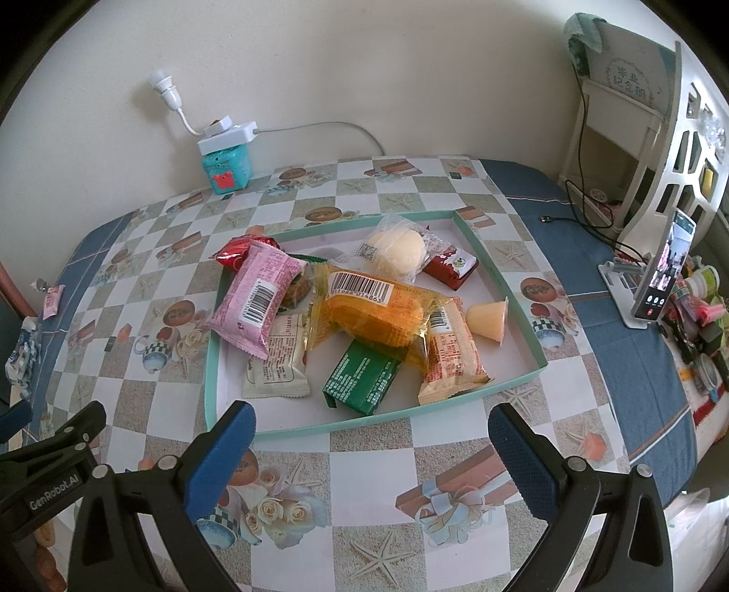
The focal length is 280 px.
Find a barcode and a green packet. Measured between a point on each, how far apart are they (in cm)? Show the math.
Barcode: pixel (342, 282), depth: about 20.3 cm
Green packet: pixel (363, 375), depth: about 21.2 cm
Difference across the image: about 7.1 cm
Depth difference = 21.2 - 20.3 = 0.9 cm
Straight-line distance = sqrt(difference across the image^2 + depth difference^2) = sqrt(7.1^2 + 0.9^2) = 7.2 cm
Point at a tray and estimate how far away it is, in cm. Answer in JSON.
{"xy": [512, 364], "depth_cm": 23.4}
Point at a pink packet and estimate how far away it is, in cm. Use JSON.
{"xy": [246, 311], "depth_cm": 21.4}
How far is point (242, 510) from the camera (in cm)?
17.0
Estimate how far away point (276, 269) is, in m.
0.236
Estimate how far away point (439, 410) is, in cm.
22.1
